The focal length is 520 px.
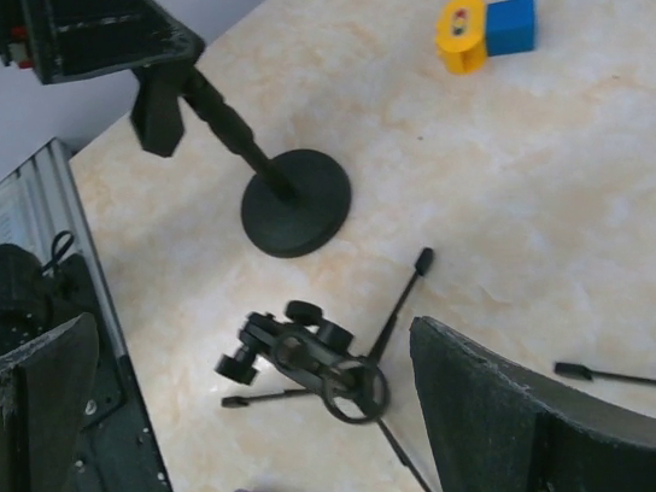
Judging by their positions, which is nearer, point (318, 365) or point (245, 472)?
point (318, 365)

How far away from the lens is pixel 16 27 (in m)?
0.229

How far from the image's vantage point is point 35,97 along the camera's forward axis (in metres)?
0.632

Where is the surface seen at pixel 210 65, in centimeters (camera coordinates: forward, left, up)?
(62.6, 14.4, 22.0)

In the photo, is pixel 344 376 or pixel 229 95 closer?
pixel 344 376

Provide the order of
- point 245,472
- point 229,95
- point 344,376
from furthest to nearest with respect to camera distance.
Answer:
point 229,95, point 245,472, point 344,376

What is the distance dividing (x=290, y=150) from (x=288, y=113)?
0.047 m

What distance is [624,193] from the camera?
40.5 centimetres

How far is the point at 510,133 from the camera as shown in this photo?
17.93 inches

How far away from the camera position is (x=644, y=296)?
37.4cm

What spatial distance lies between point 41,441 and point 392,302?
0.347 m

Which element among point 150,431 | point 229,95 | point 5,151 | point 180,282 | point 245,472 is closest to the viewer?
point 245,472

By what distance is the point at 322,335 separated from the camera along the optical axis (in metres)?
0.235

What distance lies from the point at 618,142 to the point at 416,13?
237 mm

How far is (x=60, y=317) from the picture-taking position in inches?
18.61

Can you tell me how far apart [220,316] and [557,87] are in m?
0.352

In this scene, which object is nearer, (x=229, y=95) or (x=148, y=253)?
(x=148, y=253)

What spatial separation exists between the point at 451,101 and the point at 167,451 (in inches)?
15.90

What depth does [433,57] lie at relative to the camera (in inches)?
20.23

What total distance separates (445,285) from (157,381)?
27.7cm

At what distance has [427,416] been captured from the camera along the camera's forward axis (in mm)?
136

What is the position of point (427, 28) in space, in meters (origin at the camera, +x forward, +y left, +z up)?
(0.530, -0.096, 0.214)

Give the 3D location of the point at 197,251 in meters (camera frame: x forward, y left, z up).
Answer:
(0.521, 0.134, -0.006)
